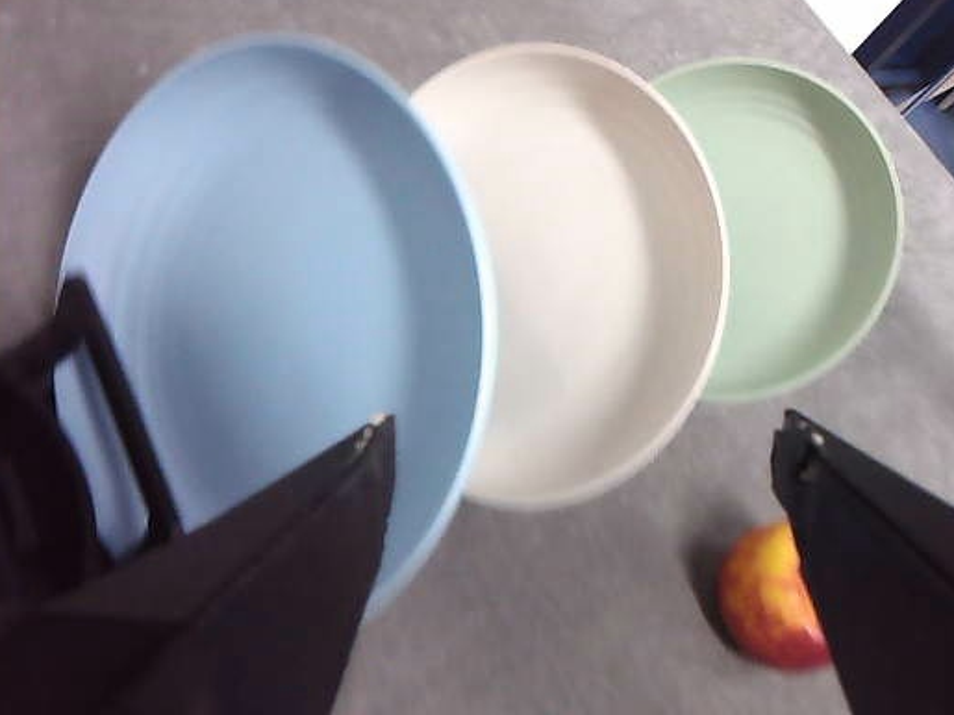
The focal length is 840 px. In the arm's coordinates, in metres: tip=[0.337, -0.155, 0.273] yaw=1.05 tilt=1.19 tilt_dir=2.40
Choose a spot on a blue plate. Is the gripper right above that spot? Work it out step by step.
Blue plate: pixel (262, 291)
Going straight down, the gripper lands: below the image
Error right in the image ≈ -0.052 m
Error up in the image ≈ 0.141 m
Image right, in the arm's axes = (cos(yaw), sin(yaw)) = (cos(1.05), sin(1.05)) = (0.498, 0.867)
Image up, in the arm's axes = (-sin(yaw), cos(yaw)) = (-0.867, 0.498)
Move = error right × image right + error up × image up = -0.052 × (0.498, 0.867) + 0.141 × (-0.867, 0.498) = (-0.148, 0.025) m
Goal = tip + move = (0.337, -0.155) + (-0.148, 0.025) = (0.189, -0.130) m
Length of the move = √((-0.148)² + 0.025²) = 0.150 m
Lined up (within 0.02 m)? 0.150 ≥ 0.02, so no
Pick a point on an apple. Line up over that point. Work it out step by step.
Apple: pixel (777, 601)
Going straight down, the gripper lands: below the image
Error right in the image ≈ 0.211 m
Error up in the image ≈ 0.094 m
Image right, in the arm's axes = (cos(yaw), sin(yaw)) = (cos(1.05), sin(1.05)) = (0.498, 0.867)
Image up, in the arm's axes = (-sin(yaw), cos(yaw)) = (-0.867, 0.498)
Move = error right × image right + error up × image up = 0.211 × (0.498, 0.867) + 0.094 × (-0.867, 0.498) = (0.024, 0.230) m
Goal = tip + move = (0.337, -0.155) + (0.024, 0.230) = (0.361, 0.075) m
Length of the move = √(0.024² + 0.230²) = 0.231 m
Already lined up (within 0.02 m)? 0.231 ≥ 0.02, so no
